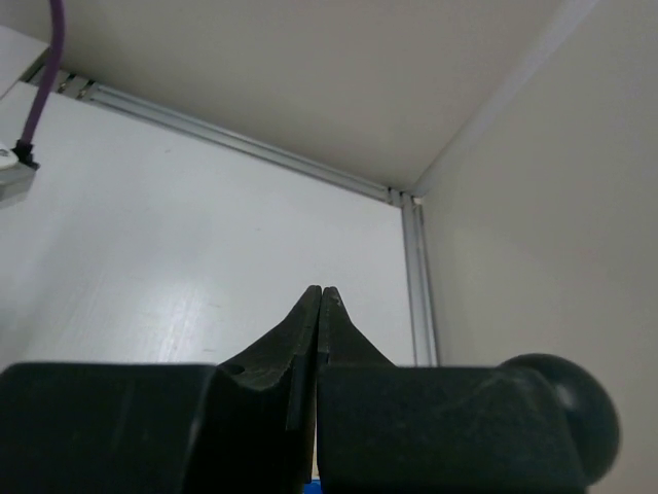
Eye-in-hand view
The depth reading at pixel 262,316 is 58.2cm.
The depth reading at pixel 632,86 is 48.1cm.
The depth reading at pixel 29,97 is 61.8cm.
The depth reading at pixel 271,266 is 63.8cm.
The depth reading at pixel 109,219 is 56.5cm.
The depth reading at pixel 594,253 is 46.1cm.
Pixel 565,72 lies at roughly 59.6cm from the camera.
